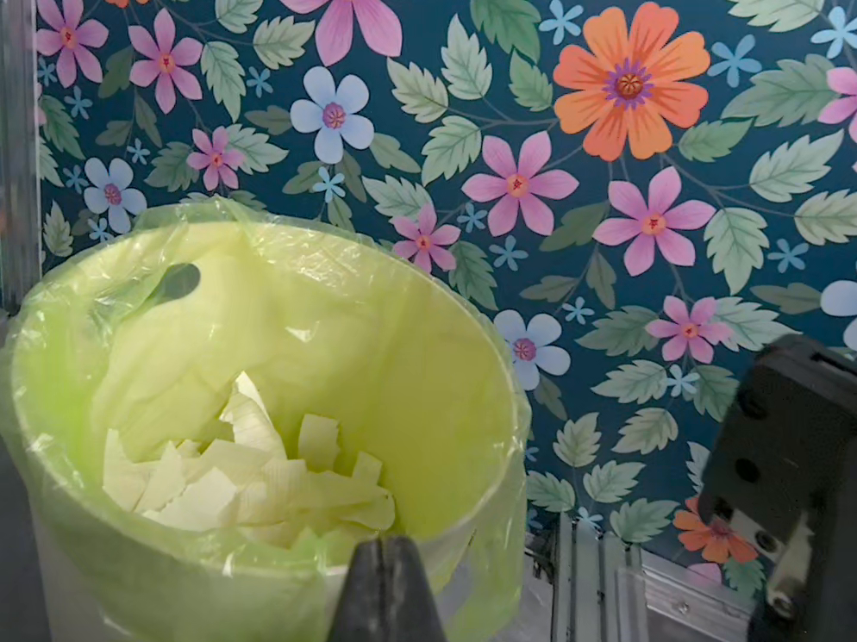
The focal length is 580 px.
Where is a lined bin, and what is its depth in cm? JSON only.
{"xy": [436, 348], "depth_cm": 39.3}
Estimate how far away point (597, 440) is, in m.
0.607
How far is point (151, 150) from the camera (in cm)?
64.0
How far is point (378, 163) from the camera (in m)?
0.568
